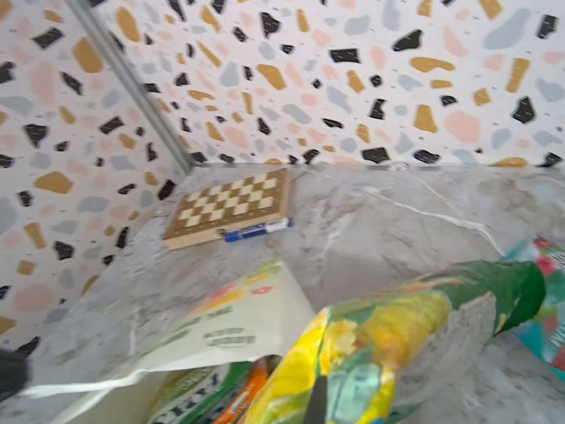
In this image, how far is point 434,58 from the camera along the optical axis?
1.635ft

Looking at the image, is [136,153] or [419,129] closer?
[419,129]

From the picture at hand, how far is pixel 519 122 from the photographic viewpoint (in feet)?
1.625

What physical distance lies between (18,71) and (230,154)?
16.19 inches

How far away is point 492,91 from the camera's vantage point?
486 millimetres

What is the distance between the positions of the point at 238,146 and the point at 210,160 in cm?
12.4

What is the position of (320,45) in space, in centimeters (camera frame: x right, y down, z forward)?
(6.6, -26.1, 58.1)

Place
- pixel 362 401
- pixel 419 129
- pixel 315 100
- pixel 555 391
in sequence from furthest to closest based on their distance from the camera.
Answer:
pixel 315 100
pixel 419 129
pixel 555 391
pixel 362 401

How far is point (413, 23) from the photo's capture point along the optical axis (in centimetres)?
48.1

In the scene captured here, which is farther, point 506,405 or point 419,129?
point 419,129

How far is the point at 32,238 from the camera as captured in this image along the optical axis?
76.6cm

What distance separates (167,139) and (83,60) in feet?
0.753

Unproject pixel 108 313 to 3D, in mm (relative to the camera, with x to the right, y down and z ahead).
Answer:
(-295, 163, 695)

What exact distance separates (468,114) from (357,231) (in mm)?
250

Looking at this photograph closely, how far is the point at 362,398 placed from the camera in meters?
0.082

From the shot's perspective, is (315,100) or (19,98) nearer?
(315,100)

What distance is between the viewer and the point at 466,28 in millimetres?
448

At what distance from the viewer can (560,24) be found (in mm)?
388

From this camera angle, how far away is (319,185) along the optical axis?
27.30 inches

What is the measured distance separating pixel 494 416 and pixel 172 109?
83.1cm

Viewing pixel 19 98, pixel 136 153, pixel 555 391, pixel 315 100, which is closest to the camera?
pixel 555 391

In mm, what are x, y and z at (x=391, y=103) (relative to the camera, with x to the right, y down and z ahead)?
(190, -175, 588)

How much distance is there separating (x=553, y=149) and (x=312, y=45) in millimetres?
416
